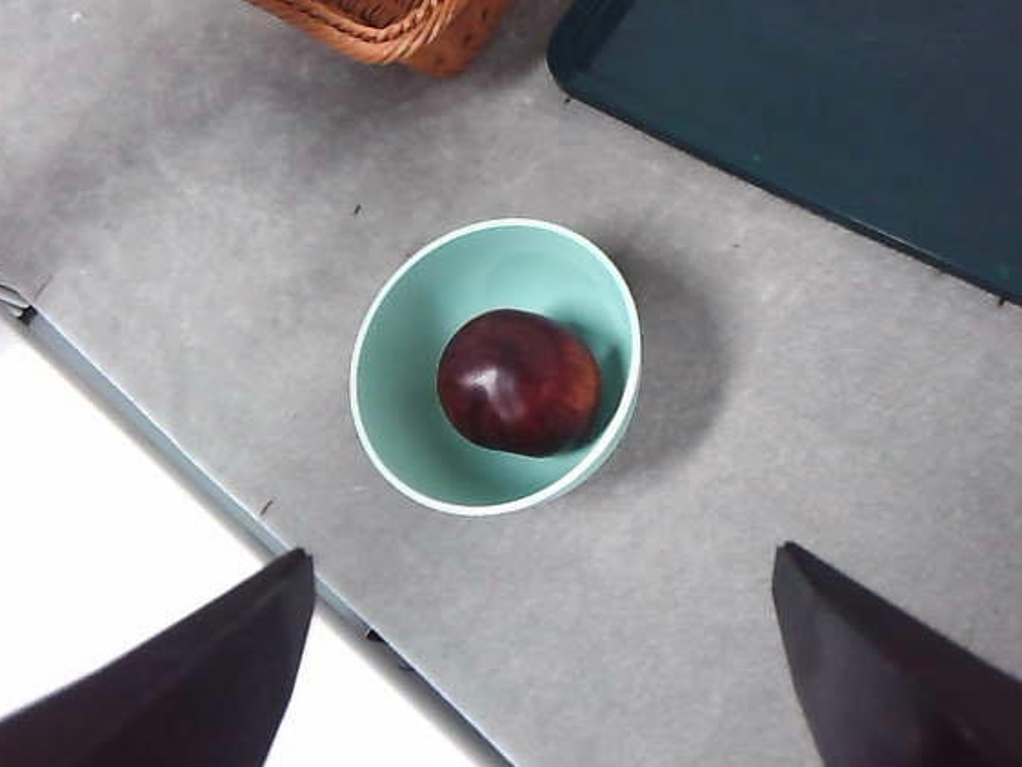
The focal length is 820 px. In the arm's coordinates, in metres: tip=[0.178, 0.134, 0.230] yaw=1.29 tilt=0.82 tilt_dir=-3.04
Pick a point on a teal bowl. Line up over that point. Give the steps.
Teal bowl: pixel (539, 268)
Going straight down, the gripper lands at: (745, 649)
Gap right in the picture ≈ -0.070 m
Gap up in the picture ≈ 0.154 m
Picture right, in the arm's axes = (cos(yaw), sin(yaw)) = (cos(1.29), sin(1.29)) = (0.277, 0.961)
Picture up, in the arm's axes = (-sin(yaw), cos(yaw)) = (-0.961, 0.277)
Move = gap right * picture right + gap up * picture up = -0.070 * (0.277, 0.961) + 0.154 * (-0.961, 0.277) = (-0.167, -0.025) m
Goal = tip + move = (0.178, 0.134) + (-0.167, -0.025) = (0.011, 0.109) m
Distance to move = sqrt((-0.167)^2 + (-0.025)^2) = 0.169 m
Lined up already (within 0.02 m)? 0.169 >= 0.02, so no
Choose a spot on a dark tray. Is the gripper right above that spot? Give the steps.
Dark tray: pixel (915, 91)
Going straight down, the gripper lands at: (745, 649)
Gap right in the picture ≈ 0.087 m
Gap up in the picture ≈ 0.221 m
Picture right, in the arm's axes = (cos(yaw), sin(yaw)) = (cos(1.29), sin(1.29)) = (0.277, 0.961)
Picture up, in the arm's axes = (-sin(yaw), cos(yaw)) = (-0.961, 0.277)
Move = gap right * picture right + gap up * picture up = 0.087 * (0.277, 0.961) + 0.221 * (-0.961, 0.277) = (-0.188, 0.145) m
Goal = tip + move = (0.178, 0.134) + (-0.188, 0.145) = (-0.010, 0.279) m
Distance to move = sqrt((-0.188)^2 + 0.145^2) = 0.237 m
Lined up (within 0.02 m)? 0.237 >= 0.02, so no
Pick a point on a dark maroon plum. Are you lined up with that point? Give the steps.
Dark maroon plum: pixel (519, 382)
Going straight down, the gripper lands at: (745, 649)
Gap right in the picture ≈ -0.068 m
Gap up in the picture ≈ 0.092 m
Picture right, in the arm's axes = (cos(yaw), sin(yaw)) = (cos(1.29), sin(1.29)) = (0.277, 0.961)
Picture up, in the arm's axes = (-sin(yaw), cos(yaw)) = (-0.961, 0.277)
Move = gap right * picture right + gap up * picture up = -0.068 * (0.277, 0.961) + 0.092 * (-0.961, 0.277) = (-0.107, -0.040) m
Goal = tip + move = (0.178, 0.134) + (-0.107, -0.040) = (0.071, 0.094) m
Distance to move = sqrt((-0.107)^2 + (-0.040)^2) = 0.114 m
Lined up (within 0.02 m)? 0.114 >= 0.02, so no
